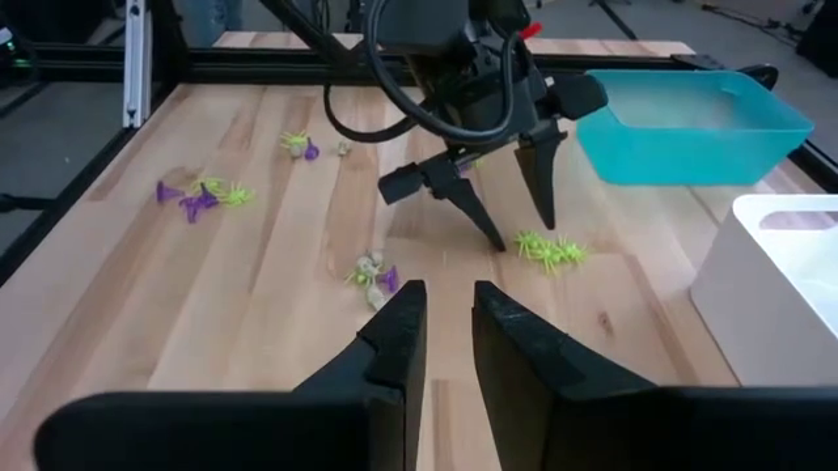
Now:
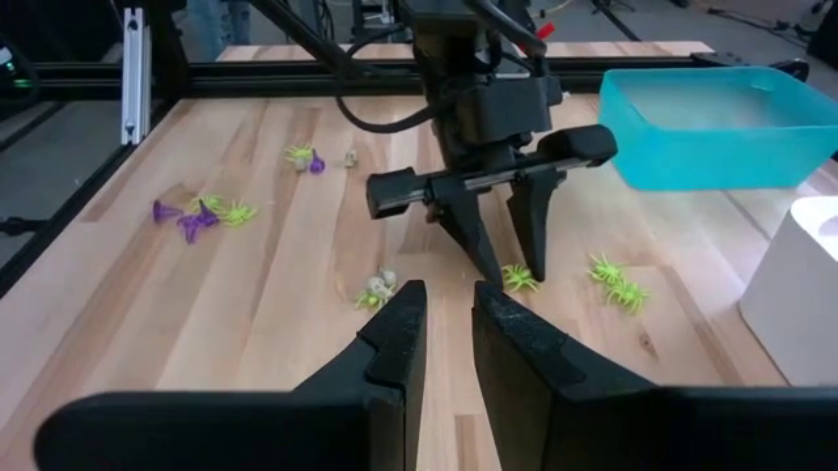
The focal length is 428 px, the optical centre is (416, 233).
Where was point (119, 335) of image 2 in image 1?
[128, 305]
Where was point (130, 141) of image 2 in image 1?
[131, 124]
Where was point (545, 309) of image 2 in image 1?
[518, 290]
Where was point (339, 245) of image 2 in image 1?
[331, 227]
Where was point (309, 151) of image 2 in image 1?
[304, 138]
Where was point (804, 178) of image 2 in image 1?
[761, 177]
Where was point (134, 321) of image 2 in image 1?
[141, 292]
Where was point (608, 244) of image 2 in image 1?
[578, 232]
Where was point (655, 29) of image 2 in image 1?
[648, 23]
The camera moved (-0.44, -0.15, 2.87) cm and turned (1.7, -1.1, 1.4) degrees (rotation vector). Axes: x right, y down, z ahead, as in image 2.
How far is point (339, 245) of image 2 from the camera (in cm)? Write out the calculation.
Match in image 1: (331, 227)
Lens distortion: small
With the camera's turn undone = (331, 227) rotated by (-1.7, 1.1, -1.4) degrees = (340, 242)
Shift in y = 242 − 245 = -3 px, too small to triangulate
Depth by eye ≈ 34.0 cm
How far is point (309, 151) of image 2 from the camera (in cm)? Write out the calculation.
Match in image 1: (304, 138)
Lens distortion: small
With the camera's turn undone = (304, 138) rotated by (-1.7, 1.1, -1.4) degrees = (311, 154)
Shift in y = 154 − 151 = 3 px, too small to triangulate
Depth by eye ≈ 44.0 cm
